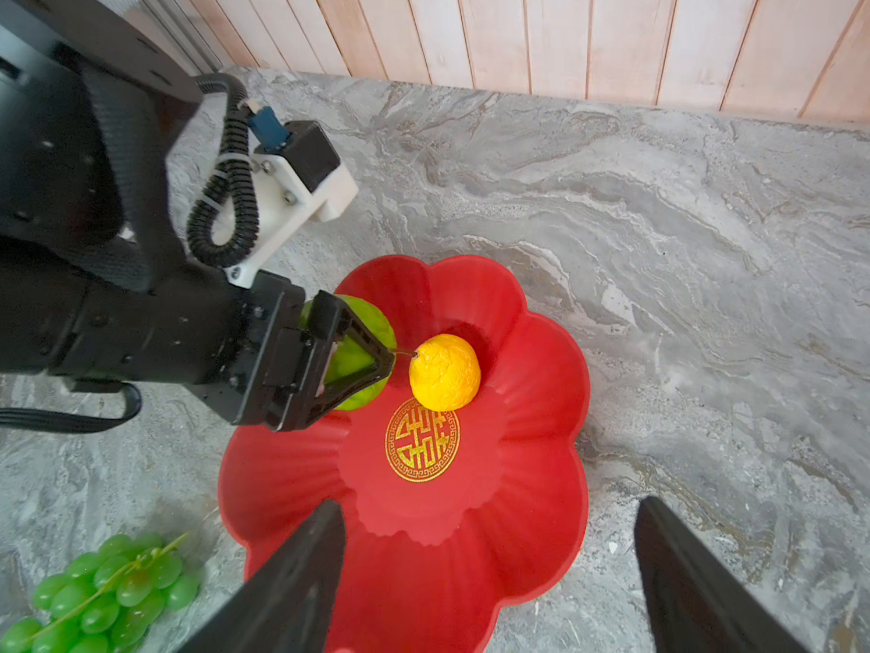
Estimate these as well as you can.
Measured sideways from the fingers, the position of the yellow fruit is 0.026 m to the left.
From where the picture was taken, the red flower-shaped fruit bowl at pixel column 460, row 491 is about 0.276 m away.
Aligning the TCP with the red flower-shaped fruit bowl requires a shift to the left.
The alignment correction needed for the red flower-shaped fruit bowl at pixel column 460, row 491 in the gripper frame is 0.016 m to the left and 0.152 m down.
